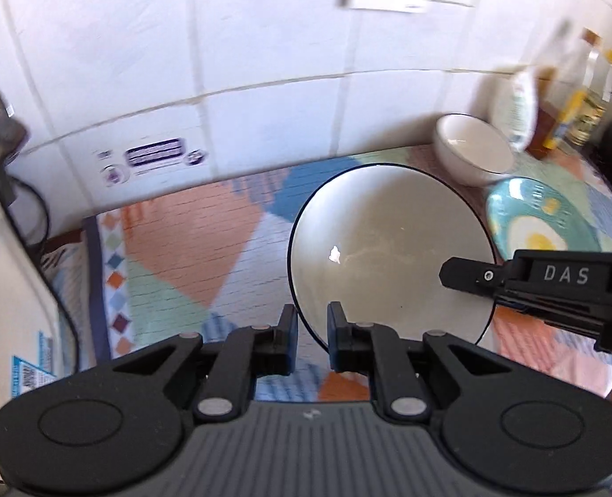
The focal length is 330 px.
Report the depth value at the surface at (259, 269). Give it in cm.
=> 33.0 centimeters
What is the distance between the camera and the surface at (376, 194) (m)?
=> 0.192 meters
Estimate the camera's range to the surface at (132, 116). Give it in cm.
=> 26.6 centimeters
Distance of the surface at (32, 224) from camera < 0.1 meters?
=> no
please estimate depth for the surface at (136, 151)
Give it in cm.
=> 30.0 centimeters
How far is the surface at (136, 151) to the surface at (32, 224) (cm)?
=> 16.8 centimeters
